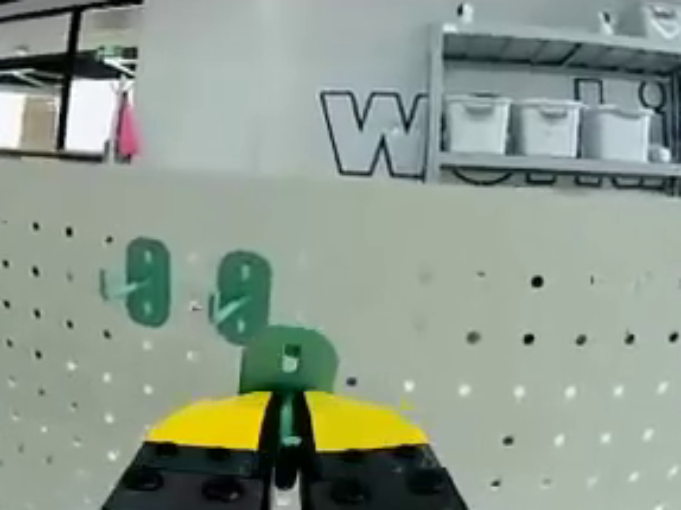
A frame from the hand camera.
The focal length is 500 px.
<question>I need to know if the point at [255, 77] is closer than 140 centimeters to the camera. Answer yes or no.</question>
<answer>no</answer>
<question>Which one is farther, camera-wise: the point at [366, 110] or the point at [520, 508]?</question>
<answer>the point at [366, 110]</answer>
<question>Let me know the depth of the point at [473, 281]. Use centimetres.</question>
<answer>21 centimeters</answer>
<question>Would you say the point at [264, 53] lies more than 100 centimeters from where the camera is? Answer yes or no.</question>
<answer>yes</answer>
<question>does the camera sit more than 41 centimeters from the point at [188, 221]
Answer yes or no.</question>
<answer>no</answer>
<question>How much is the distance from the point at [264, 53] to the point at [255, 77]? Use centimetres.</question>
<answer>17 centimeters</answer>
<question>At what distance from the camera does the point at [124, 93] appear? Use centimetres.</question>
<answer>247 centimeters</answer>
